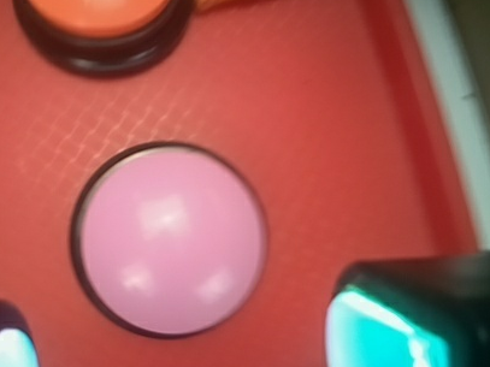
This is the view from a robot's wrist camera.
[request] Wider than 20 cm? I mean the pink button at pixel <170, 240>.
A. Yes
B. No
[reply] B
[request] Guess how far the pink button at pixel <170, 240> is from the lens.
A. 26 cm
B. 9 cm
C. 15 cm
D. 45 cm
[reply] C
